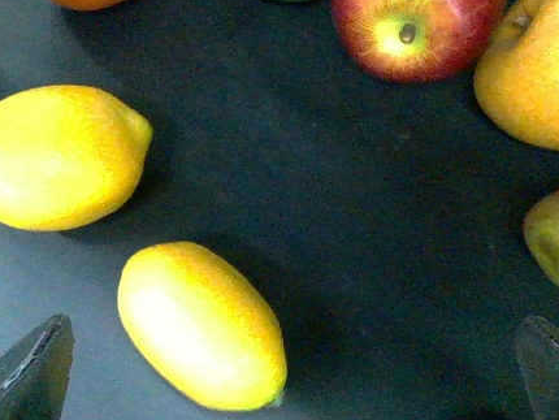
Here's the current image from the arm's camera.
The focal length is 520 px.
Between the black metal shelf at (393,251) and the surface at (234,37), the one that lies farther from the camera is the surface at (234,37).
The distance from the camera to the surface at (69,236) is 0.257 m.
In camera coordinates, the surface at (360,141) has a depth of 0.281 m.
The surface at (365,321) has a depth from the camera of 0.249 m.
